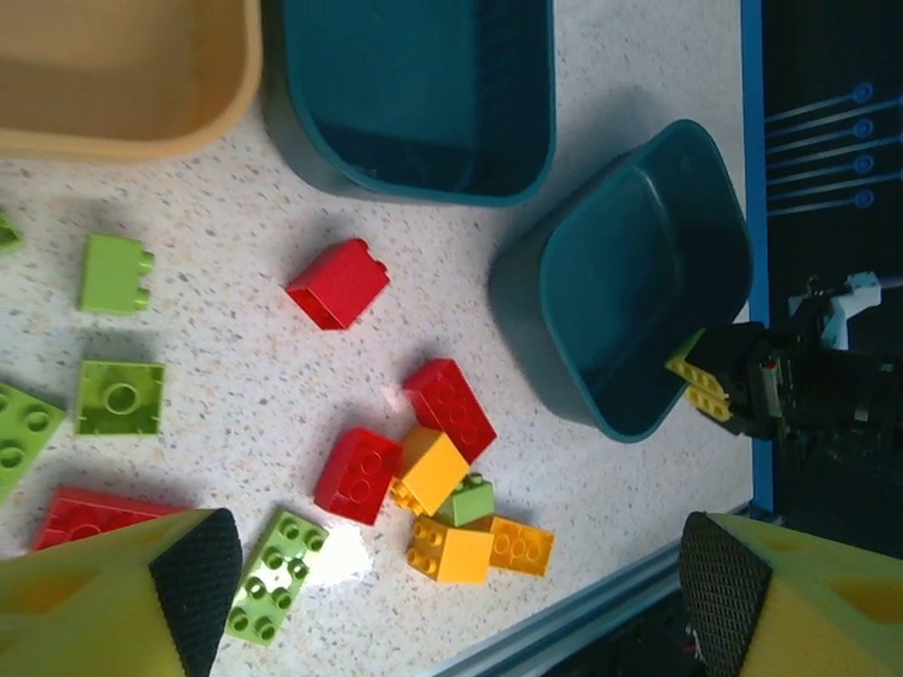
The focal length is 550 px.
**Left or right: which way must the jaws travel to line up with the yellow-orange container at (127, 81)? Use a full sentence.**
The side of the gripper that the yellow-orange container at (127, 81) is on is the left.

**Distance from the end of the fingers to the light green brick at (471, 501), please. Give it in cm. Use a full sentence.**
Distance from the claw tips to the light green brick at (471, 501) is estimated at 25.0 centimeters.

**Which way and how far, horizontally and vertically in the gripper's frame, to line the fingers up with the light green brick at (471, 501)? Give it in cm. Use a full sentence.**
In the gripper's frame, pointing the fingers straight at the light green brick at (471, 501) calls for a shift of 0.8 centimeters to the right and 16.8 centimeters down.

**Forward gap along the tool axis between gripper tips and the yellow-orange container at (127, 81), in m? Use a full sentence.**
To be level with the yellow-orange container at (127, 81), the gripper must still advance 0.204 meters.

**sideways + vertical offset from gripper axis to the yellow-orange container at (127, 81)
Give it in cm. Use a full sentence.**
To line the gripper up with the yellow-orange container at (127, 81) in its own frame, it should move 15.3 centimeters to the left and 6.5 centimeters up.

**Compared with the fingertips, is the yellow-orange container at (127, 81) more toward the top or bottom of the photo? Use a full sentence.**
The yellow-orange container at (127, 81) is nearer the top of the photo than the fingertips.

